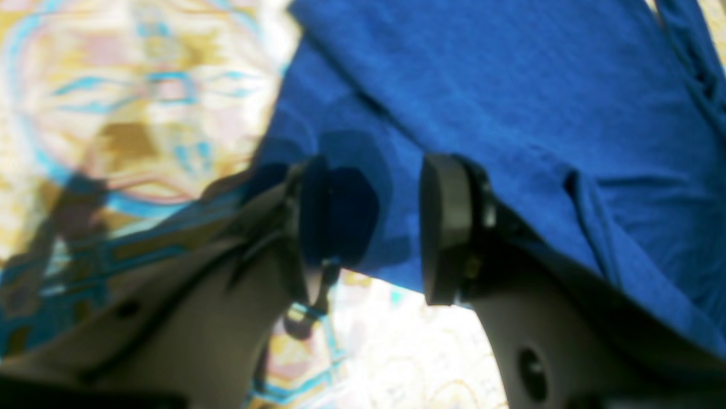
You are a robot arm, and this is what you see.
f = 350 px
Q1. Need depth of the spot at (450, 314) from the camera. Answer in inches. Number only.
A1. 7.1

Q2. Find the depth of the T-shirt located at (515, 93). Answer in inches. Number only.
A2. 8.7

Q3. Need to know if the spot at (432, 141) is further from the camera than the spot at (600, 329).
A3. yes

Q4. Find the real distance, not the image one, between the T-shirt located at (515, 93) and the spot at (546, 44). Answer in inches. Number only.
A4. 2.3

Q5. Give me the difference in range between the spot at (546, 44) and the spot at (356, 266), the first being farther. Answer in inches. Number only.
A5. 3.3

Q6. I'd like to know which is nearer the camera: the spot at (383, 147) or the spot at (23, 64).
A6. spot at (23, 64)

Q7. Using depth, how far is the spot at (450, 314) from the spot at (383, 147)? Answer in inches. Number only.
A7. 3.6

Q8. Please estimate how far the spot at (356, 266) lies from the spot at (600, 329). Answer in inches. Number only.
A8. 4.3

